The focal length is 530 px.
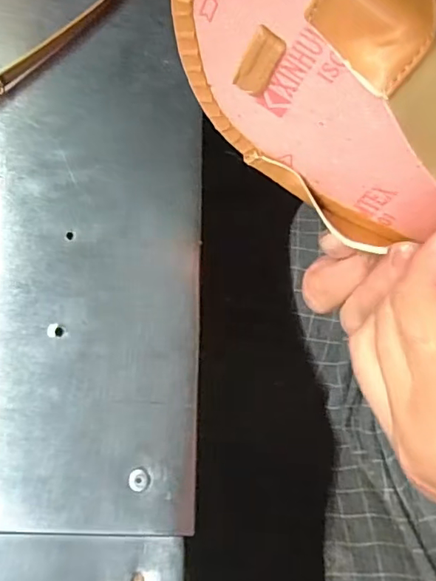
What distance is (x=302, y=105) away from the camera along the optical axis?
18.3 centimetres

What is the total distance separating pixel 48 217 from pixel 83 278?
0.121ft

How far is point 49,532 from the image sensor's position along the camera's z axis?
212 mm

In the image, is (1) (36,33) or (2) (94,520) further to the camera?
(1) (36,33)

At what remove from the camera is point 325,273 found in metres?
0.24

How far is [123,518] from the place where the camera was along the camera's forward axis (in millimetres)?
216

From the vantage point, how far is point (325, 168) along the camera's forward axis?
0.667ft

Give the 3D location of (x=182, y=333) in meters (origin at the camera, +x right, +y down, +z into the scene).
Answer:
(-0.016, 0.018, 0.242)

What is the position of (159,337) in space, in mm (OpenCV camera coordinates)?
(-26, 20, 240)

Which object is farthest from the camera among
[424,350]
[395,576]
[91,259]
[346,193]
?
[395,576]

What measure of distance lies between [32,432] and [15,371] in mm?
26

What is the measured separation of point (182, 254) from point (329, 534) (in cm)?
20.1

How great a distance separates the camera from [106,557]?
213 mm

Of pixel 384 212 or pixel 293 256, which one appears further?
pixel 293 256

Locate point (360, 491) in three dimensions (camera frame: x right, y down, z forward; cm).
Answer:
(8.9, 12.2, 36.3)

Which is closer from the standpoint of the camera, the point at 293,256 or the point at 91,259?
the point at 91,259

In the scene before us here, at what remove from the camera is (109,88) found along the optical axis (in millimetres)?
282

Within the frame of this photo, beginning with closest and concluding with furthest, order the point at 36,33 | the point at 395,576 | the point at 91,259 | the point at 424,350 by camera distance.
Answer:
the point at 424,350
the point at 91,259
the point at 36,33
the point at 395,576

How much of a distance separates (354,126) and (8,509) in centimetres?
19.2

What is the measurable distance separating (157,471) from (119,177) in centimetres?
13.8

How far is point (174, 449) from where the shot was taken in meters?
0.23

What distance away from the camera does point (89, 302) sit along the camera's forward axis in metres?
0.24

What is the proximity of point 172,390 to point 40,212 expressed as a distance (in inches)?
4.18
